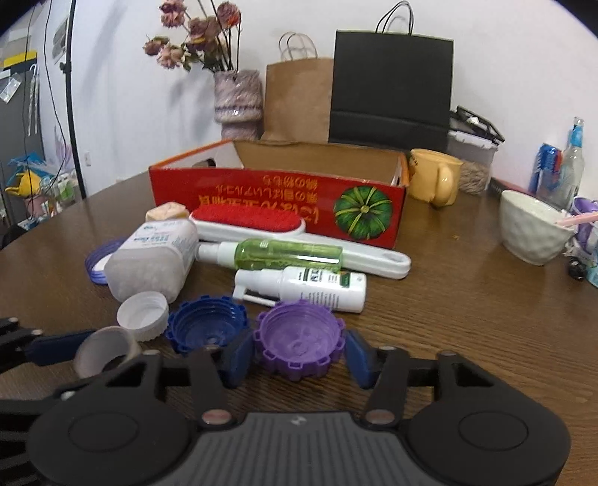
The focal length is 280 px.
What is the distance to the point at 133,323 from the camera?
0.564 ft

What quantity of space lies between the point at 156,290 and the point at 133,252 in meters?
0.036

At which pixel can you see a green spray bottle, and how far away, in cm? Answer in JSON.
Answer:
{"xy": [276, 254], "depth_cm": 21.8}

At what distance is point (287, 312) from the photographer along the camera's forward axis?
15.6cm

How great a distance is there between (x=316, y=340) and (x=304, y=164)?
15.73 inches

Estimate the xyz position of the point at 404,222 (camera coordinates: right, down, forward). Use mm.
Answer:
(136, -61, 341)

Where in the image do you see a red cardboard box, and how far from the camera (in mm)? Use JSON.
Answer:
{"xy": [276, 206], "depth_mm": 292}

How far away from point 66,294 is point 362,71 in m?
0.615

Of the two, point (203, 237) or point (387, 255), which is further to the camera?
point (203, 237)

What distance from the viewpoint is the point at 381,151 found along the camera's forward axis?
0.419m

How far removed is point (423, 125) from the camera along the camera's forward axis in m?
0.456

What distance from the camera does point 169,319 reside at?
16.2 centimetres

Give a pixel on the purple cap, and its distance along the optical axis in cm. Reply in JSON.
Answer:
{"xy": [298, 345], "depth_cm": 14.8}

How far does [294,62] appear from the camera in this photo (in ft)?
1.787

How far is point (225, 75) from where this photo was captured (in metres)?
0.555

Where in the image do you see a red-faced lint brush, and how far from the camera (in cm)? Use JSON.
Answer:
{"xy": [261, 224], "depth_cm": 25.8}

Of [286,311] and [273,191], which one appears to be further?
[273,191]

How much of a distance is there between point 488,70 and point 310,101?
438mm

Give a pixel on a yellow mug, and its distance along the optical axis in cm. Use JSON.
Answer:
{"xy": [435, 181], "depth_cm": 38.7}

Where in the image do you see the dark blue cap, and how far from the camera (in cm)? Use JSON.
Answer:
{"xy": [206, 330], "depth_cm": 17.6}

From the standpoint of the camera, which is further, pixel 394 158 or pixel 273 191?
pixel 394 158

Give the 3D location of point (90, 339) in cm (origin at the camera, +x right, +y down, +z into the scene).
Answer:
(-12.9, 4.3, 13.2)

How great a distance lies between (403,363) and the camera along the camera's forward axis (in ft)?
0.279
